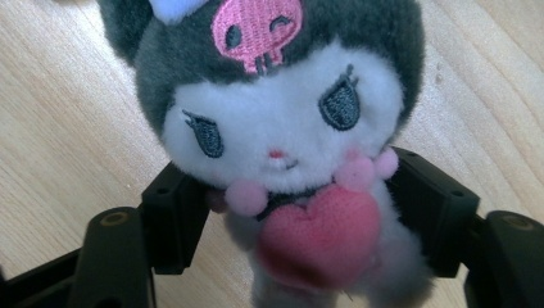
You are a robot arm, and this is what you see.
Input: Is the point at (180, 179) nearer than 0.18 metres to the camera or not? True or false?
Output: true
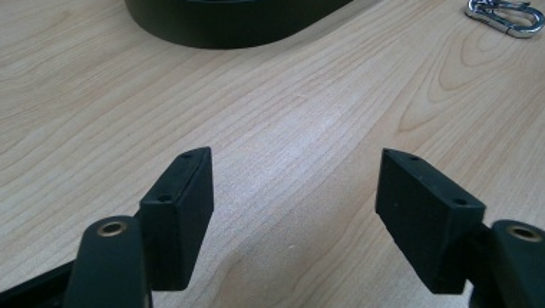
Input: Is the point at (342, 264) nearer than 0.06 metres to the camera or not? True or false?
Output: false
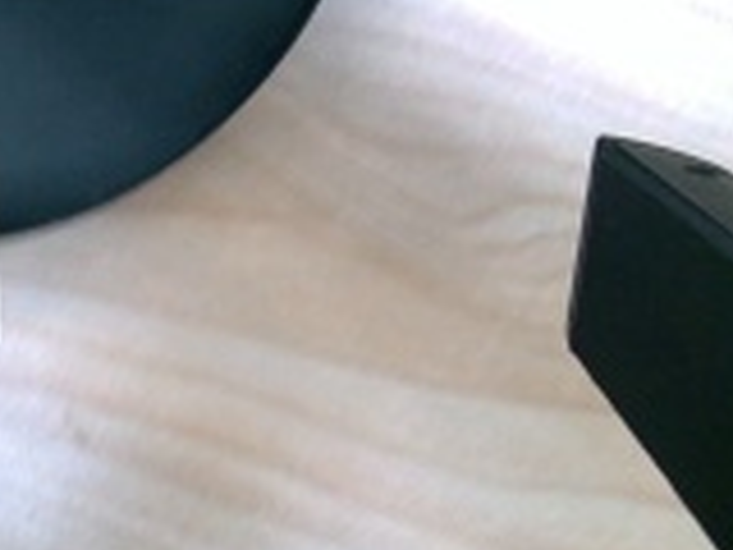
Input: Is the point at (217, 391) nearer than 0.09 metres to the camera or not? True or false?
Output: false
